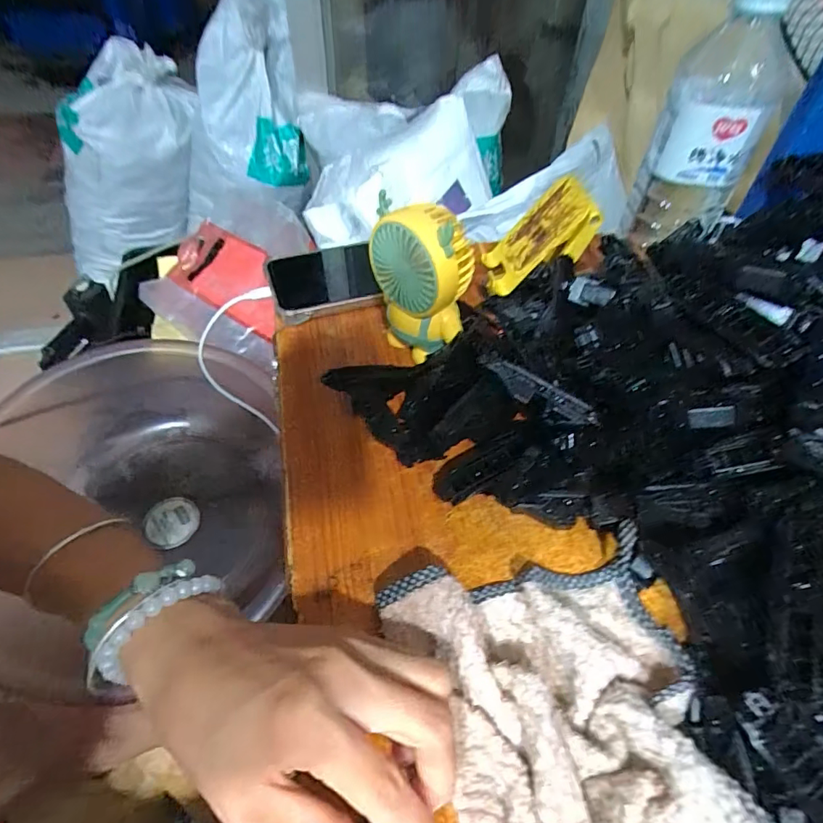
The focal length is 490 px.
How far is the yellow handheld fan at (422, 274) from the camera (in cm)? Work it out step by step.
Opposite edges: (419, 203), (419, 363)
Real size ≈ 10.9 cm
Size in pixels = 363 - 203 = 160 px
Distance from the camera = focal length · real size / size in pixels = 490 · 10.9 / 160 = 33.4 cm
